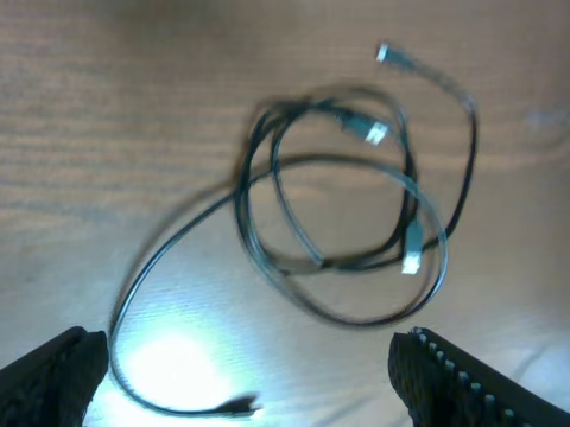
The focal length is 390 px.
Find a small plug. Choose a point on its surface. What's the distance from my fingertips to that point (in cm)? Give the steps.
Where the fingertips would meet: pixel (247, 350), depth ≈ 9.5 cm
Small plug: pixel (360, 125), depth ≈ 30.5 cm
Forward = object depth - fingertip depth = 30.5 - 9.5 = 21.0 cm
Right of the fingertips ≈ 8.7 cm
Down from the fingertips ≈ -10.4 cm
Total distance = sqrt(forward^2 + right^2 + down^2) = sqrt(21.0^2 + 8.7^2 + (-10.4)^2) = 25.0 cm
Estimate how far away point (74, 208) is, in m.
0.26
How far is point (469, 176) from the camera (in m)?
0.34
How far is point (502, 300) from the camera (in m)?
0.36
